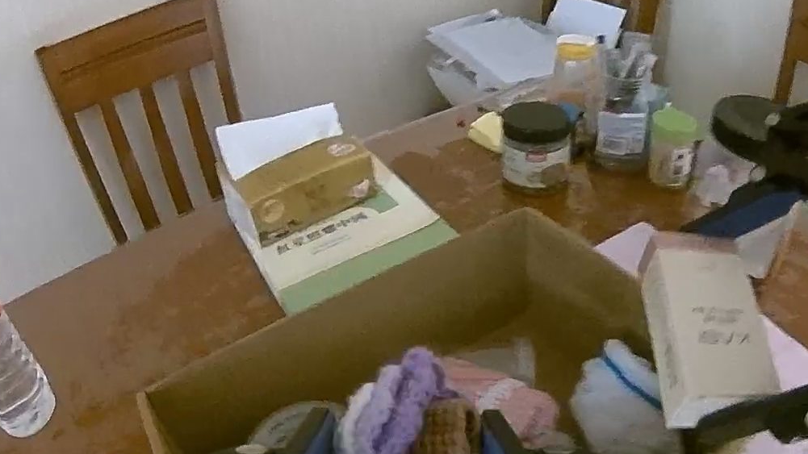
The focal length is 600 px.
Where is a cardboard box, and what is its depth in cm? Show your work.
Location: (326, 176)
Edge pixels: (250, 211), (370, 156)
Apparent span = √((370 − 250)² + (211 − 156)²) = 132 px
Actual span ≈ 12.6 cm
Distance = focal length × actual span / apparent span = 600 × 12.6 / 132 = 57.3 cm
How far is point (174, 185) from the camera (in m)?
1.230
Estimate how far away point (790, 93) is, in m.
0.991
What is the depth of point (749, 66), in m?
1.083
